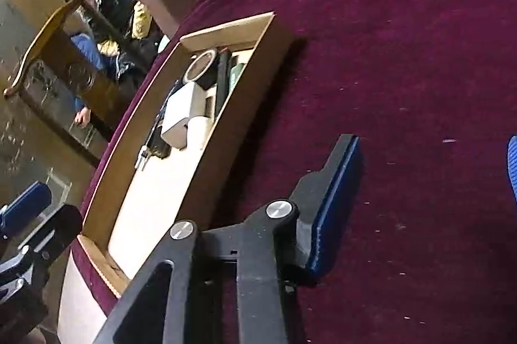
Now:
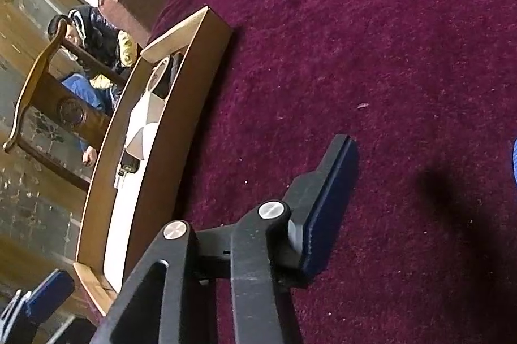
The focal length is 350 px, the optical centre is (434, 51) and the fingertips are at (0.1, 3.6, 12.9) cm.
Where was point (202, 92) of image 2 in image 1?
[258, 96]
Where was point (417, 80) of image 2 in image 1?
[504, 126]
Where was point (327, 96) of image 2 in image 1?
[411, 127]
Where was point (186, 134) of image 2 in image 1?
[237, 134]
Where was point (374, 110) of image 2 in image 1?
[462, 148]
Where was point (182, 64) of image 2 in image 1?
[243, 65]
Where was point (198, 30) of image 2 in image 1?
[264, 35]
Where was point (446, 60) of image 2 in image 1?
out of view
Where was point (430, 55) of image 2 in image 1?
[516, 106]
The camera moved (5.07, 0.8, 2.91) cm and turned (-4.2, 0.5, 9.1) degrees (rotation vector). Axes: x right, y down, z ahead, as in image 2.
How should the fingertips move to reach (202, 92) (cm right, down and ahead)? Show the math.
Same point in image 1: (258, 96)
Lens distortion: too large to triangulate
Depth by eye ≈ 25.1 cm
Right of the camera ≈ -20.0 cm
Down from the camera ≈ 3.5 cm
Offset = (right, down, depth) - fingertips = (-20.0, 3.5, 25.1) - (0.1, 3.6, 12.9) = (-20.1, -0.1, 12.2) cm
Between the fingers? no
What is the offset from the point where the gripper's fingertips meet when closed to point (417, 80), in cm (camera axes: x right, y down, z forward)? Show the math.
Same point in image 1: (504, 126)
Lens distortion: small
With the camera's turn undone = (504, 126) rotated by (4.2, -0.5, -9.1) degrees = (509, 88)
Parallax in x = 509 - 417 = 92 px
Pixels from centre = 509 - 434 = 75 px
Depth = (focal length × move right - pixels from centre × move ahead) / parallax = (350 × 5.07 - 75 × 2.91) / 92 = (1774.5 - 218.25) / 92 = 1556.25 / 92 = 16.9 cm
Right of the camera = (x - centre x) × depth / focal length = (417 - 434) × 16.9 / 350 = -0.8 cm
Down from the camera = (y - centre y) × depth / focal length = (80 - 51) × 16.9 / 350 = 1.4 cm
Offset = (right, down, depth) - fingertips = (-0.8, 1.4, 16.9) - (0.1, 3.6, 12.9) = (-0.9, -2.2, 4.0) cm
Between the fingers? no
